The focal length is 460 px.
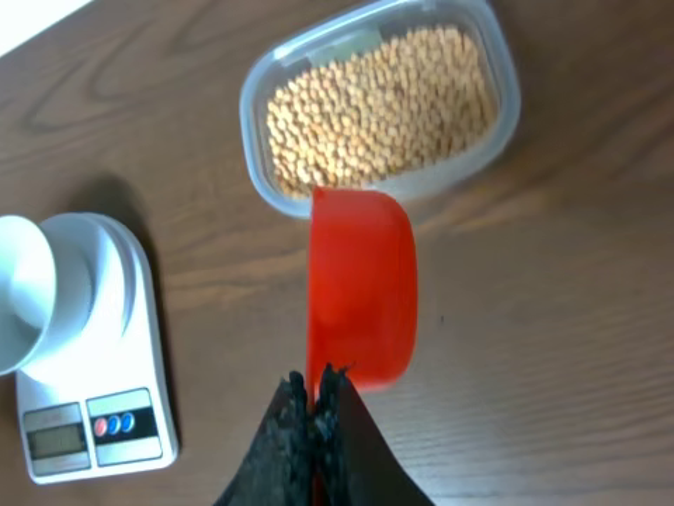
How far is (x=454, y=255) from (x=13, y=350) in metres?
0.35

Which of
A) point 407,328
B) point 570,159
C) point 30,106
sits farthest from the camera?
point 30,106

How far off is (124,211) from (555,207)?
0.35 meters

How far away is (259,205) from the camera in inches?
14.18

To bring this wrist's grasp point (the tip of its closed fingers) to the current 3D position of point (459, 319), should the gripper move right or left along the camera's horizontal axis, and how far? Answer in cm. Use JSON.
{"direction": "right", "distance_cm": 8.6}

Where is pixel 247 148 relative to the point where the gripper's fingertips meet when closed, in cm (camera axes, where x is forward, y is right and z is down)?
(18.9, -4.9, -10.0)

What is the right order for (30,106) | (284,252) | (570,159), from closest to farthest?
1. (570,159)
2. (284,252)
3. (30,106)

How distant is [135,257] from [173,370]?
0.10 metres

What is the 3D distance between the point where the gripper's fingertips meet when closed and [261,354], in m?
0.25

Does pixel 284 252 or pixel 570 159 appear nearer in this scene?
pixel 570 159

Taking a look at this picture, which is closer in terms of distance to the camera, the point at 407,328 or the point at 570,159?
the point at 407,328

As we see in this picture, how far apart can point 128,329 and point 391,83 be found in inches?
10.54

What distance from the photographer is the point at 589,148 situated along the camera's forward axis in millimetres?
294

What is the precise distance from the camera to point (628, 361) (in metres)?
0.27

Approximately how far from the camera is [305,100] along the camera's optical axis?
29.9 cm

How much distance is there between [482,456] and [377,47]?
0.863ft

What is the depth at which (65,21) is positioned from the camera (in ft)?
1.52

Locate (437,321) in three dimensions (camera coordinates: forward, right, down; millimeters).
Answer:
(306, 65, 45)

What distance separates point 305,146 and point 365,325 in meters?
0.20

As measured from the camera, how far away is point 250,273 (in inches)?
13.91

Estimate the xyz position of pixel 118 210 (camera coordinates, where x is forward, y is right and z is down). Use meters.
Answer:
(0.404, -0.201, -0.039)

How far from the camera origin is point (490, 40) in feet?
0.83

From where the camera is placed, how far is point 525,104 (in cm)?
30.9

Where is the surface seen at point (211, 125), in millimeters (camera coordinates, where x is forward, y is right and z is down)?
(386, -109, -110)

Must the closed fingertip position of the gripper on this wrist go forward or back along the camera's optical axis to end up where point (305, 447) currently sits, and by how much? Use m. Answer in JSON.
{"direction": "back", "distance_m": 0.025}

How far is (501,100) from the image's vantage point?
0.24 metres
